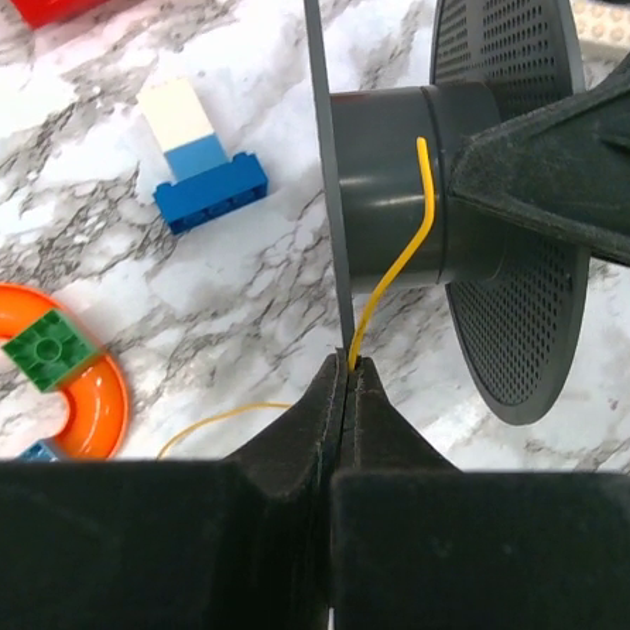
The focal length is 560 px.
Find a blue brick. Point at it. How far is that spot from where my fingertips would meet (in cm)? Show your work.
Where the fingertips would meet: at (351, 370), depth ≈ 14.9 cm
Blue brick: at (206, 195), depth ≈ 31.8 cm
Ahead = object depth - fingertip depth = 31.8 - 14.9 = 16.9 cm
Right of the fingertips ≈ -9.1 cm
Down from the fingertips ≈ -7.9 cm
Total distance = √(ahead² + right² + down²) = √(16.9² + (-9.1)² + (-7.9)²) = 20.8 cm
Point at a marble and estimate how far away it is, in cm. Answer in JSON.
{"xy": [43, 165], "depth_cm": 33.1}
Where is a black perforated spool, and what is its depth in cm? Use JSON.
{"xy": [504, 31], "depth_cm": 17.7}
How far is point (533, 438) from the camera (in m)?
0.377
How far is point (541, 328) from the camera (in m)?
0.172
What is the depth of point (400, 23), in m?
0.394
